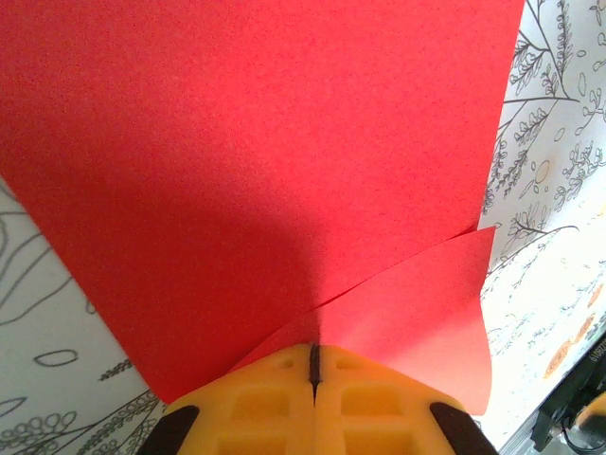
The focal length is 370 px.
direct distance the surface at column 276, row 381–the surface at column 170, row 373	2 cm
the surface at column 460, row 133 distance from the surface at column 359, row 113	4 cm
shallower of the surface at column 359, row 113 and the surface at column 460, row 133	the surface at column 359, row 113
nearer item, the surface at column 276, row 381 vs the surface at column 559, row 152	the surface at column 276, row 381
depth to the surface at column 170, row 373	7 cm
